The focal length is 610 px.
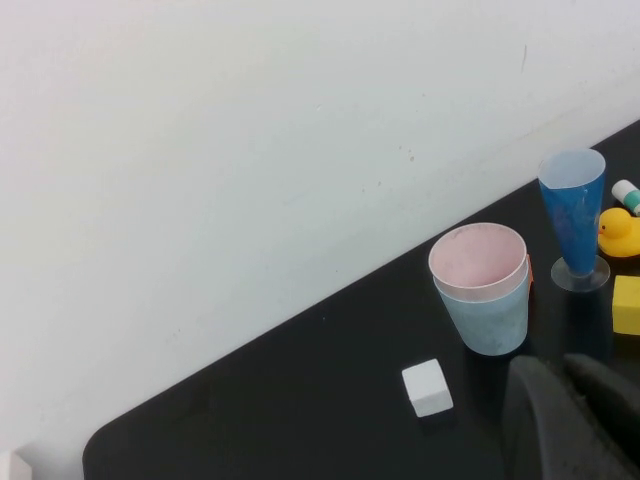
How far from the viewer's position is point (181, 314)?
0.64m

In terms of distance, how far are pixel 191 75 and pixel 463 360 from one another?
0.36 meters

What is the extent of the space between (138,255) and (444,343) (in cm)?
31.0

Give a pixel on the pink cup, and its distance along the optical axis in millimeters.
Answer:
(479,262), 555 millimeters

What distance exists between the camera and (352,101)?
0.60 meters

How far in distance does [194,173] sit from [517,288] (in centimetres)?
30.6

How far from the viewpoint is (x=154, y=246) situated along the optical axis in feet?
1.94

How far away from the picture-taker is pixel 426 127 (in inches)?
25.56

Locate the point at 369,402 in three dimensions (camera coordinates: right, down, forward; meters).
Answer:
(0.044, 0.147, 0.574)

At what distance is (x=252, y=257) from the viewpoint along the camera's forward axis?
25.34 inches

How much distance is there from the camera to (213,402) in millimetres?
644

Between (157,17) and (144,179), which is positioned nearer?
(157,17)

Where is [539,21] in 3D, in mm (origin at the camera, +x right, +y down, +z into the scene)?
(226, -234, 639)

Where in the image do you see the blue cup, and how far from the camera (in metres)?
(490, 315), 0.514 metres

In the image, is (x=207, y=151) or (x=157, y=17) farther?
(x=207, y=151)

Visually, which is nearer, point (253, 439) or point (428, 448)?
point (428, 448)

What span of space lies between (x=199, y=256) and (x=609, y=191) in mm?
457

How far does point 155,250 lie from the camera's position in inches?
23.37

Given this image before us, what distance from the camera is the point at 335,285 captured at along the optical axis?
71.0 centimetres
